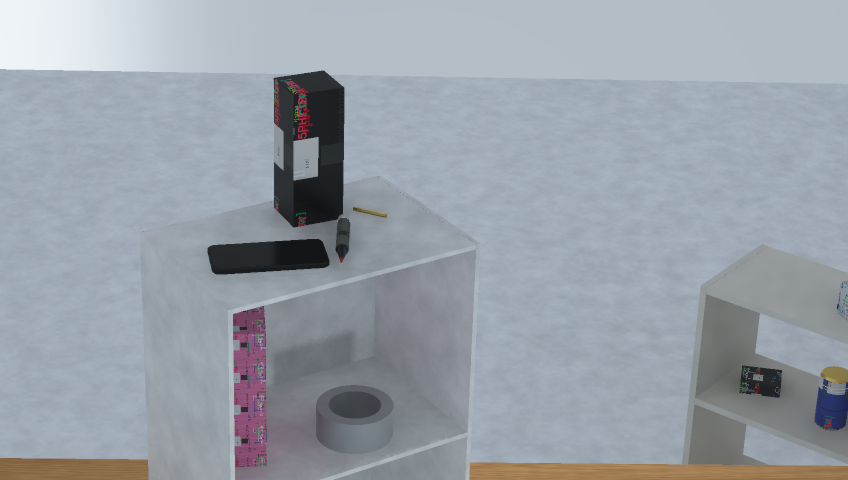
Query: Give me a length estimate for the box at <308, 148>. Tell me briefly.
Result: The physical length of the box at <308, 148> comes to roughly 21 centimeters.
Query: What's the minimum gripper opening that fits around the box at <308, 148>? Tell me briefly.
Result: From the image, the width of the box at <308, 148> is estimated at 10 centimeters.
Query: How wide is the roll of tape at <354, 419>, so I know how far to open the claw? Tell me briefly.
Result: The roll of tape at <354, 419> has a width of 11 centimeters.
